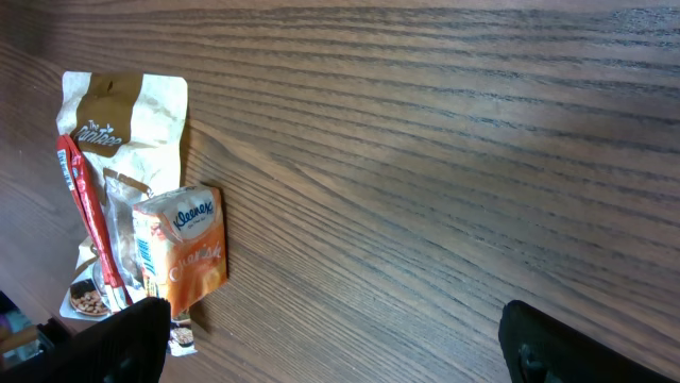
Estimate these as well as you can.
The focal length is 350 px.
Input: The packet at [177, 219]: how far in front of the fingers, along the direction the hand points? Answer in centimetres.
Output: about 10.7 centimetres
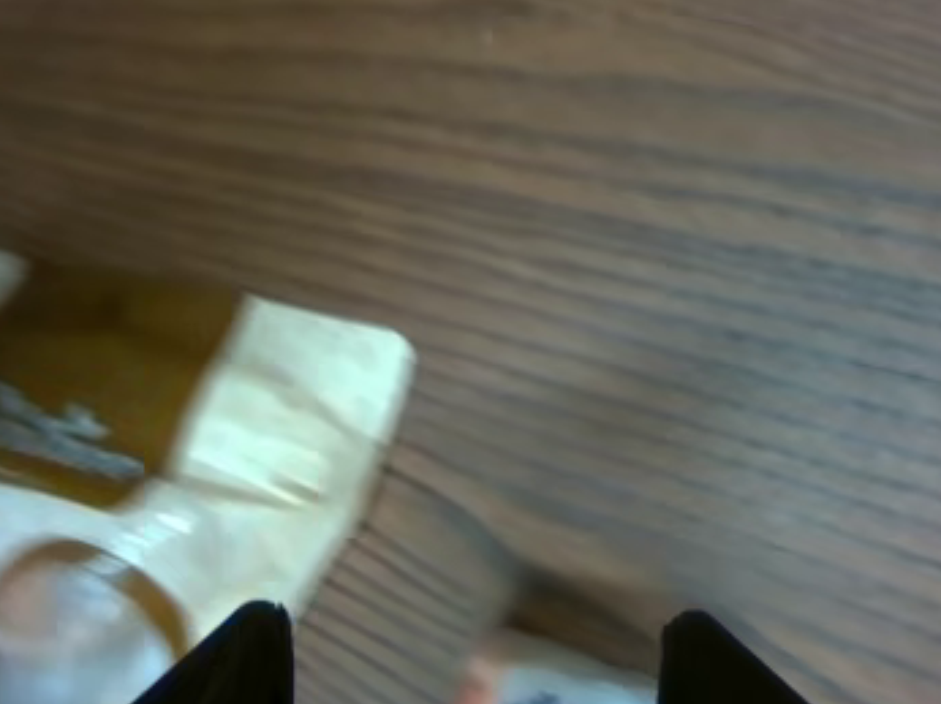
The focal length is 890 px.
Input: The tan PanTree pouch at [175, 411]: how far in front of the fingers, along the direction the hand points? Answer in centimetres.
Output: about 10.8 centimetres
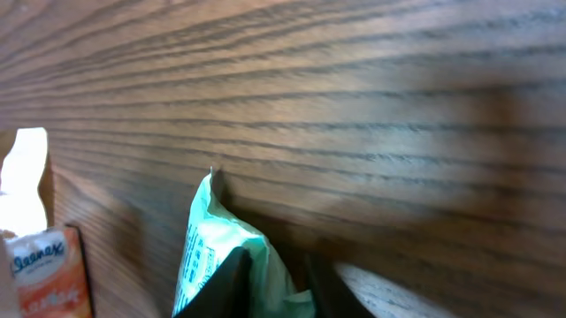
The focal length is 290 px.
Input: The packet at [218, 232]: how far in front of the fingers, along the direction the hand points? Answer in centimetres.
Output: about 0.8 centimetres
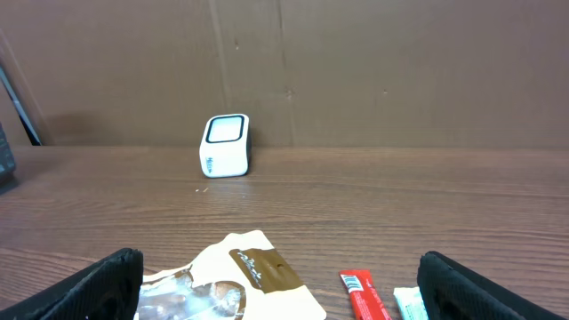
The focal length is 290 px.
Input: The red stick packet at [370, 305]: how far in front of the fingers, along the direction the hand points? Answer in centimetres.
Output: about 11.5 centimetres
